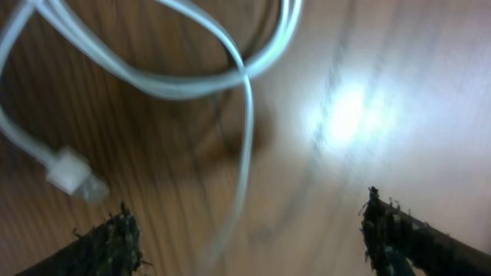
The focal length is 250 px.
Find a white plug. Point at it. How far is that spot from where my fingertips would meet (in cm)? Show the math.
Where the fingertips would meet: at (242, 228), depth ≈ 9.5 cm
White plug: at (70, 175), depth ≈ 12.2 cm
Ahead = object depth − fingertip depth = 12.2 − 9.5 = 2.7 cm
Right of the fingertips ≈ -8.5 cm
Down from the fingertips ≈ -1.6 cm
Total distance = √(ahead² + right² + down²) = √(2.7² + (-8.5)² + (-1.6)²) = 9.1 cm
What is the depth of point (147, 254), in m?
0.145
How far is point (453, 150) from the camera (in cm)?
15.3
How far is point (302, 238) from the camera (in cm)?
16.0
